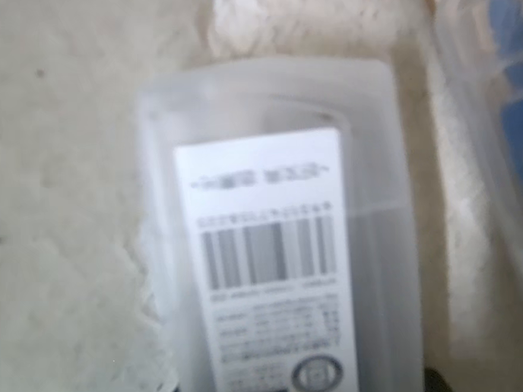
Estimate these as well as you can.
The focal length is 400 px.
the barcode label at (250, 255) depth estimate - 7.2 cm.
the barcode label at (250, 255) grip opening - 1.0 cm.
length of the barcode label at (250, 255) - 2.4 cm.
